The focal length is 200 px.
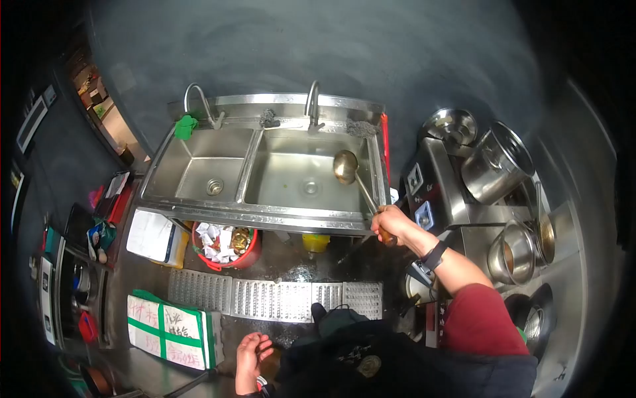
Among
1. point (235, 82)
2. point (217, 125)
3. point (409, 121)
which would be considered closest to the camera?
point (235, 82)

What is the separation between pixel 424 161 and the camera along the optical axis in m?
1.020

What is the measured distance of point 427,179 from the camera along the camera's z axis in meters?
0.993

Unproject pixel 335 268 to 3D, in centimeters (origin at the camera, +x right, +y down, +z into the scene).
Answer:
(10.4, 49.9, 143.7)

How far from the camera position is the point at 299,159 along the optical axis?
3.577 ft

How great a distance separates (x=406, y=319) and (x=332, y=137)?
139.1cm

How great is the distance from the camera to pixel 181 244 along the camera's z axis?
127.9cm

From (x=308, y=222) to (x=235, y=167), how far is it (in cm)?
66.9

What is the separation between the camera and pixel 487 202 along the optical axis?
0.769 m

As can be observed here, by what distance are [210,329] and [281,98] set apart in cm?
138.3

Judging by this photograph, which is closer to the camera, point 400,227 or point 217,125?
point 400,227

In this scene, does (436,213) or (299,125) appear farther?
(299,125)

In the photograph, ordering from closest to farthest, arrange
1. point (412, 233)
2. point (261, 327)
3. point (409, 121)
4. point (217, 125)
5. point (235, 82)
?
point (412, 233), point (235, 82), point (217, 125), point (409, 121), point (261, 327)

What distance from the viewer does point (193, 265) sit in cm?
129.5

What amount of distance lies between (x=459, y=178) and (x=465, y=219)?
0.228m

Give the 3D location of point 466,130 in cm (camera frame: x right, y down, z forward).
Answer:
(87.7, -41.7, 94.9)

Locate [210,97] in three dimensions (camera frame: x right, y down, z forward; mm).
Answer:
(-592, -543, 866)

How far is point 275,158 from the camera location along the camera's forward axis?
1049 millimetres

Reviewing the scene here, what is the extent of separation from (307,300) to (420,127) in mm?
1320

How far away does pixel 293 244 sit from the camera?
1.530m

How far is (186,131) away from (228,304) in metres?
1.176

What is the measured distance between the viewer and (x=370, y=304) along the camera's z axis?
1311mm

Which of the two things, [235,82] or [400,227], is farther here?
[235,82]
